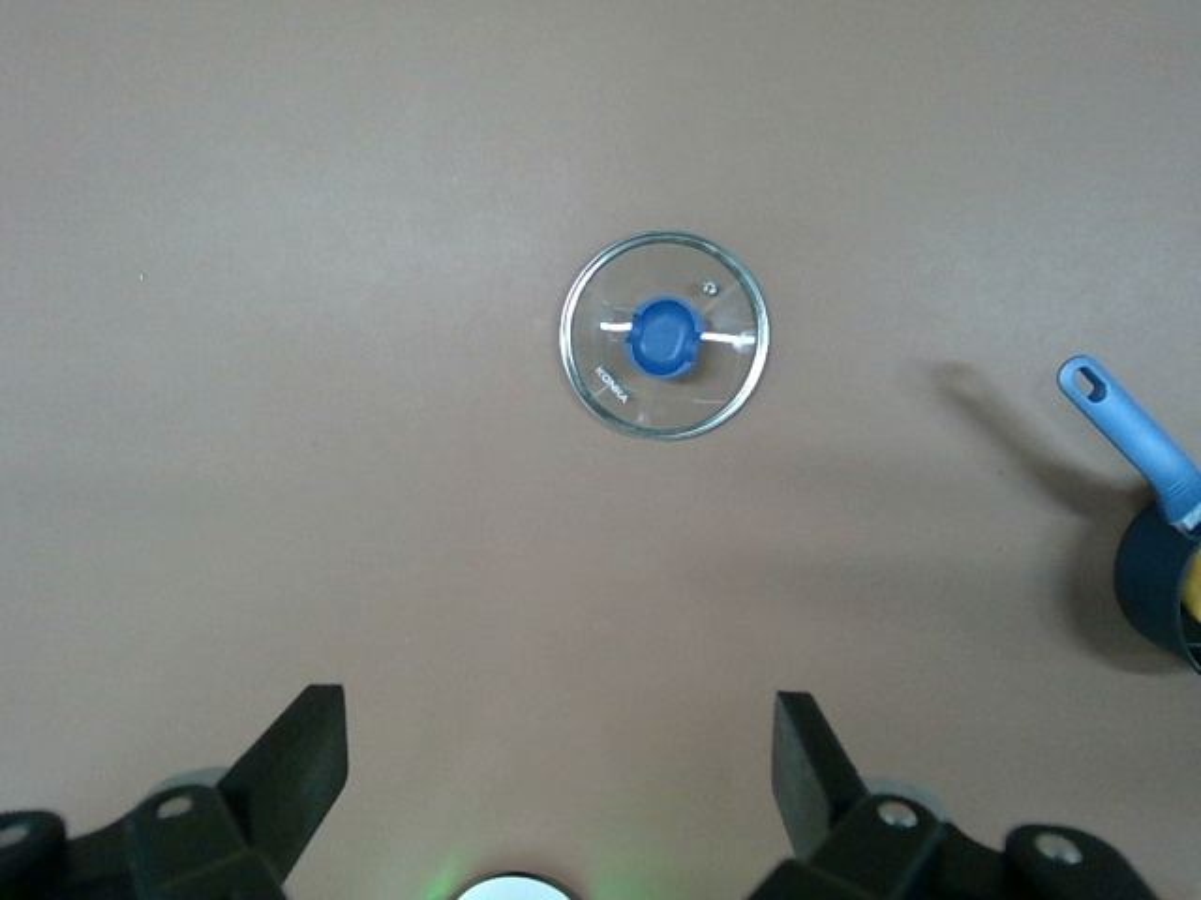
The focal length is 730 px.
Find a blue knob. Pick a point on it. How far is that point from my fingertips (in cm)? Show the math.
Where the fingertips would meet: pixel (560, 732), depth: about 16.4 cm
Blue knob: pixel (665, 332), depth: about 55.8 cm
Ahead = object depth - fingertip depth = 55.8 - 16.4 = 39.4 cm
Right of the fingertips: about 5.5 cm
Down from the fingertips: about -15.8 cm
Total distance = sqrt(ahead^2 + right^2 + down^2) = sqrt(39.4^2 + 5.5^2 + (-15.8)^2) = 42.8 cm
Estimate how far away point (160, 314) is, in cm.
63.1
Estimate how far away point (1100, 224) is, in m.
0.582
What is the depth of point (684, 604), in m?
0.648
